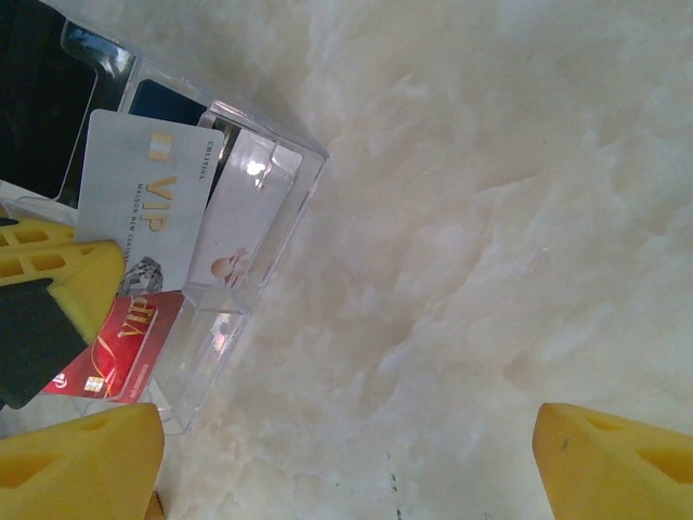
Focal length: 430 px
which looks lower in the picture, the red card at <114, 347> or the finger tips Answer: the finger tips
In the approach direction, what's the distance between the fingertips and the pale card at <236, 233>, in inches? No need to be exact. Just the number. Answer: 5
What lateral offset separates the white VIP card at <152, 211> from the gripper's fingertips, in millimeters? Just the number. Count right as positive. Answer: -85
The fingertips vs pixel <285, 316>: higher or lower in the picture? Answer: lower
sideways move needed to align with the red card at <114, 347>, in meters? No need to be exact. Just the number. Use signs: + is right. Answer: -0.13
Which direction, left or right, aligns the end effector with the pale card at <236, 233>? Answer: left
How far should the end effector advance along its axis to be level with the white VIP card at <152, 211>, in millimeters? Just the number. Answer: 109
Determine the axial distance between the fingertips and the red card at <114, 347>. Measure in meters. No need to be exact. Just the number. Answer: 0.13
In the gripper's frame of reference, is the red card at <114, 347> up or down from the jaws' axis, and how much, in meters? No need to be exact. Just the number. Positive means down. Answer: 0.07
